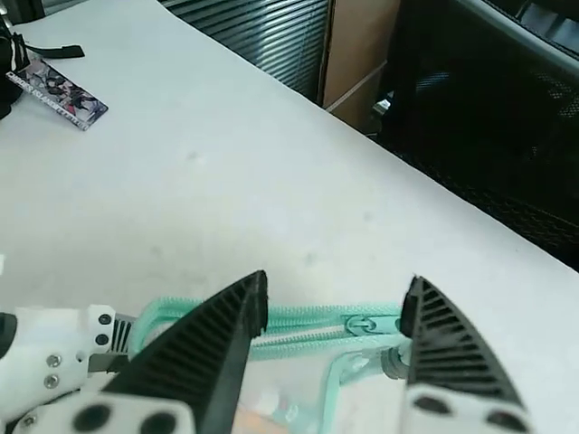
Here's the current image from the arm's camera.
depth from camera for the spot at pixel (288, 147)
[A] 34 cm
[B] 80 cm
[C] 52 cm
C

Tell me: the spot at pixel (374, 391) or the spot at pixel (105, 223), which is nearer the camera?
[A] the spot at pixel (105, 223)
[B] the spot at pixel (374, 391)
B

What's the 3D distance the spot at pixel (419, 259) to the spot at pixel (208, 164)?
[A] 27 cm
[B] 50 cm
[C] 93 cm
[D] 173 cm
A

How far does the spot at pixel (204, 118) lie from the point of view of this shot?
[A] 53 cm
[B] 25 cm
[C] 112 cm
[D] 12 cm
A

Tell me how far into the scene the spot at pixel (36, 99) sits, measured from the camera.
[A] 91 cm
[B] 50 cm
B

Can you tell how far the spot at pixel (419, 259) is from the camera?
[A] 134 cm
[B] 229 cm
[C] 78 cm
[D] 45 cm
D

What's the range from the camera to the spot at pixel (208, 164)?
[A] 157 cm
[B] 87 cm
[C] 48 cm
[D] 283 cm
C

